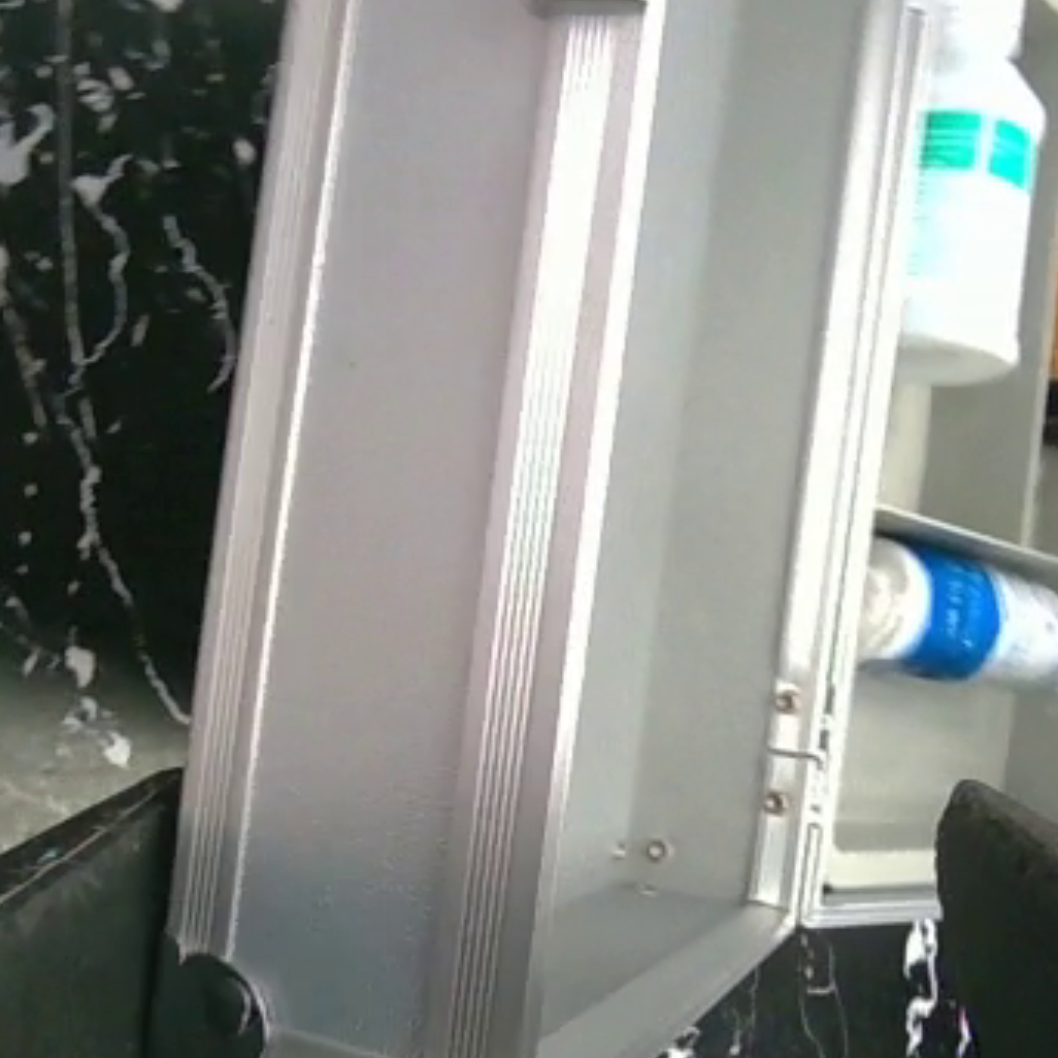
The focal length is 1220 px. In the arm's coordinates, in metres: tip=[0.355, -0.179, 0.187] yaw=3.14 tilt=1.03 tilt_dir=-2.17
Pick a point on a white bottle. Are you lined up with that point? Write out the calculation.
White bottle: at (976, 116)
Where the gripper would land if lowered straight down: (80, 681)
Offset right in the image ~ 0.165 m
Offset up in the image ~ 0.130 m
Image right, in the arm's axes = (cos(yaw), sin(yaw)) = (cos(3.14), sin(3.14)) = (-1.000, 0.002)
Image up, in the arm's axes = (-sin(yaw), cos(yaw)) = (-0.002, -1.000)
Move = offset right * image right + offset up * image up = 0.165 * (-1.000, 0.002) + 0.130 * (-0.002, -1.000) = (-0.165, -0.130) m
Target = tip + move = (0.355, -0.179) + (-0.165, -0.130) = (0.190, -0.309) m
Length of the move = sqrt((-0.165)**2 + (-0.130)**2) = 0.210 m
Lined up (within 0.02 m)? 0.210 >= 0.02, so no
